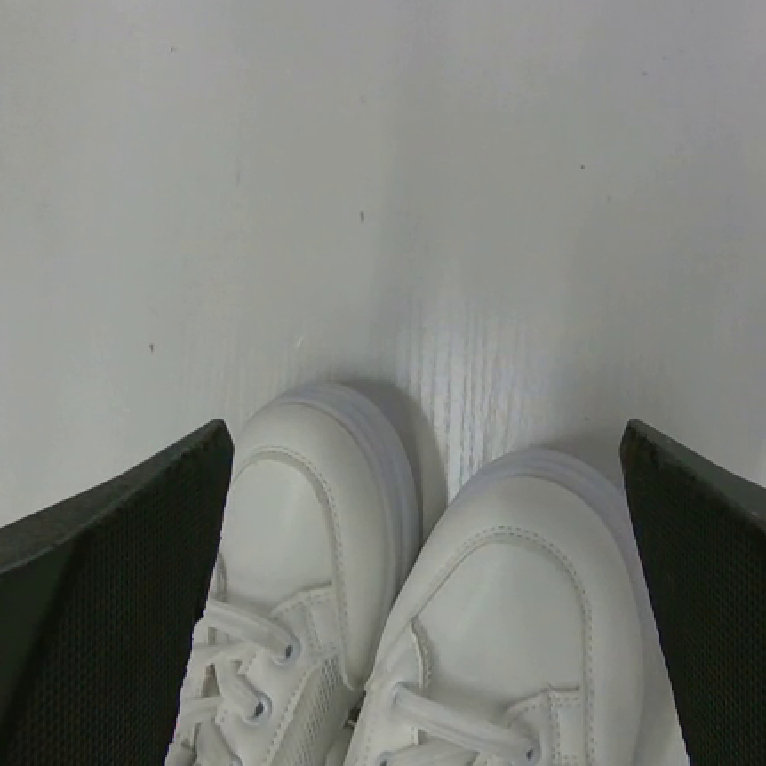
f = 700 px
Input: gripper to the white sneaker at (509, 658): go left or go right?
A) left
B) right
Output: B
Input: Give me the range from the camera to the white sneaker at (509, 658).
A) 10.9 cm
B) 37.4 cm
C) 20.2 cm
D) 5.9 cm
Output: C
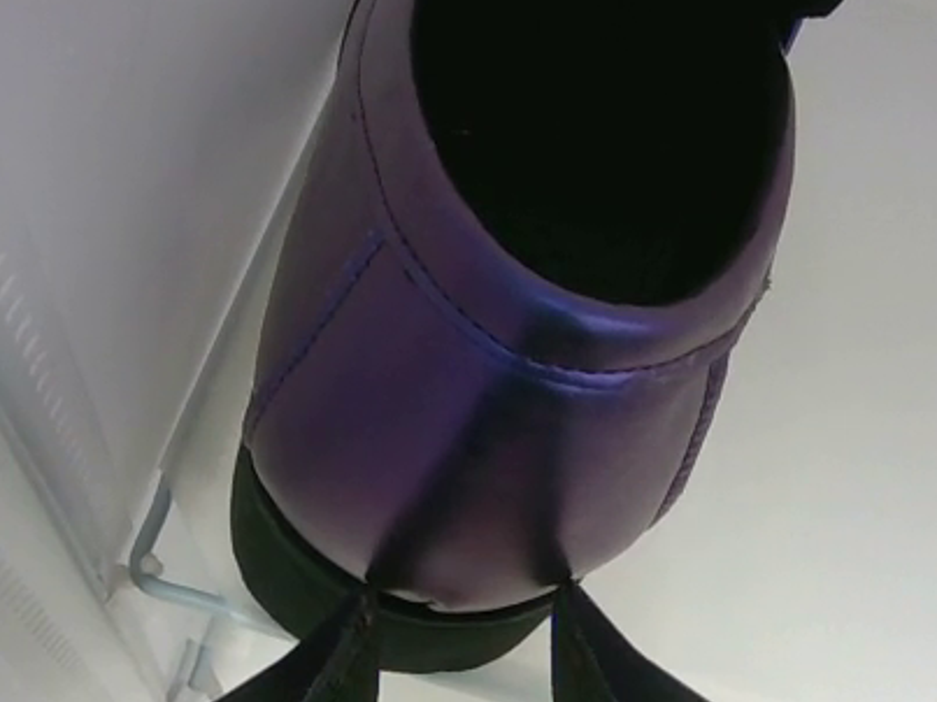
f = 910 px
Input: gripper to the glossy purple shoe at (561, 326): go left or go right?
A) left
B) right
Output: B
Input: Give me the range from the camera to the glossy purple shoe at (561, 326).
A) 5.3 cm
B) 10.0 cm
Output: B
